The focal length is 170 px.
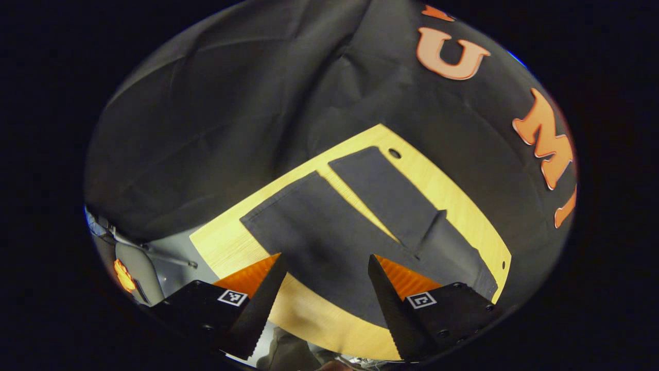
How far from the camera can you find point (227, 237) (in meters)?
0.257

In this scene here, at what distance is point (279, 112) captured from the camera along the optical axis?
2.121 feet

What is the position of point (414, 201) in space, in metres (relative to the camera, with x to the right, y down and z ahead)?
(0.260, 0.044, 0.455)

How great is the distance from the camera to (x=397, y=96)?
1.946 ft

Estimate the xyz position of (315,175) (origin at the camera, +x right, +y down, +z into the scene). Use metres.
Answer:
(-0.033, -0.035, 0.396)

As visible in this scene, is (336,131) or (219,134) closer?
(219,134)

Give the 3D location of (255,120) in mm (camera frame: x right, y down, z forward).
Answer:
(-314, -329, 598)

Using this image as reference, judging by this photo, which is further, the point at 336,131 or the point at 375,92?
the point at 336,131

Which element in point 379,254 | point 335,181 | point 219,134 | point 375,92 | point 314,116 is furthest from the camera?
point 314,116

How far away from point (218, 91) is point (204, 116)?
0.364 ft

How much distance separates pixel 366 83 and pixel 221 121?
2.223ft

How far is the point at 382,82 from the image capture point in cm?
58.6

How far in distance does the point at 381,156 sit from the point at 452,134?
1.132 ft

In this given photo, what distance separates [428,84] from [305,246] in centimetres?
78.0

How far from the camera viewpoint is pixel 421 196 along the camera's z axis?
1.578ft

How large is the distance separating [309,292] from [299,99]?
0.804 metres

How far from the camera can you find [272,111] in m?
0.618

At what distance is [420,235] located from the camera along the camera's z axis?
385 mm

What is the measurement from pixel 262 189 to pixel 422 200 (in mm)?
467

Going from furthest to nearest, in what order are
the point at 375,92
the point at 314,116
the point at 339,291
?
the point at 314,116
the point at 375,92
the point at 339,291

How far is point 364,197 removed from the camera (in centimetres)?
40.8

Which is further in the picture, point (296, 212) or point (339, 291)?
point (296, 212)

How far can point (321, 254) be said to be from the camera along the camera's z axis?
0.296 meters
